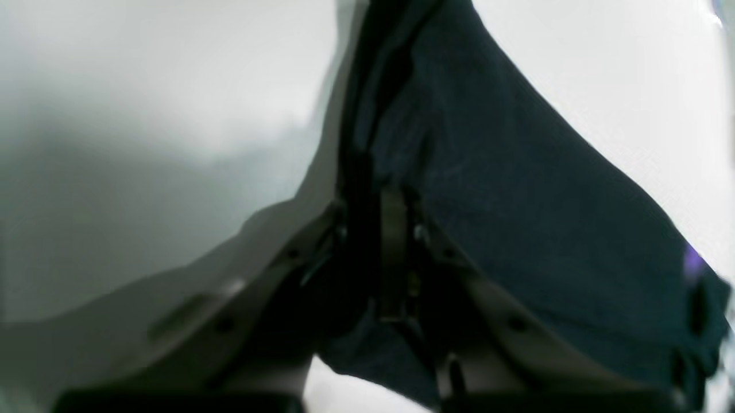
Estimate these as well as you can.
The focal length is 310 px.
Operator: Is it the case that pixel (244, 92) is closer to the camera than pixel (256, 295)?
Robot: No.
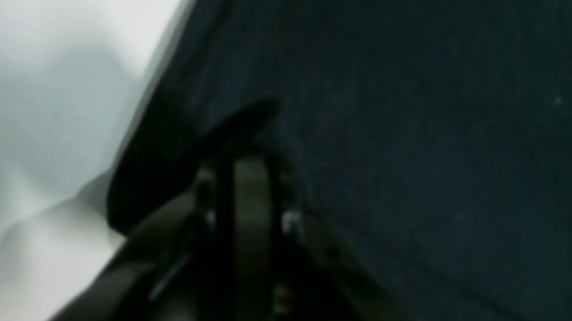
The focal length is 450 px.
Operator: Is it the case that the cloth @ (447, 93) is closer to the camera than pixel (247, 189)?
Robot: No.
